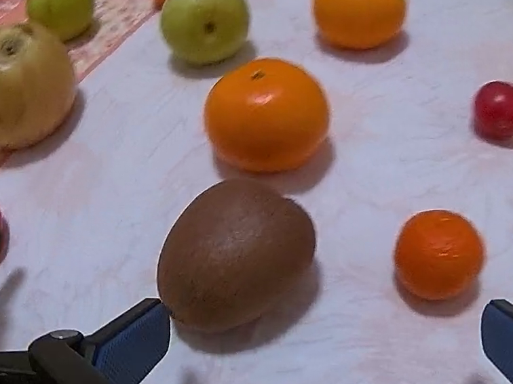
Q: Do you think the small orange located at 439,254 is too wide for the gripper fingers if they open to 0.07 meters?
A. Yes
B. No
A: B. No
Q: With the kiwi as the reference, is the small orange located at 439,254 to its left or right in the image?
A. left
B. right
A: B. right
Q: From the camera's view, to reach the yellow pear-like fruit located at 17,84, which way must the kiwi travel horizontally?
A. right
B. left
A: B. left
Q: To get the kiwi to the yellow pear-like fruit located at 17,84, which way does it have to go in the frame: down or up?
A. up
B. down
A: A. up
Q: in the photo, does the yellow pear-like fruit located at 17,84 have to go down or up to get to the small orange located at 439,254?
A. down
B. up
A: A. down
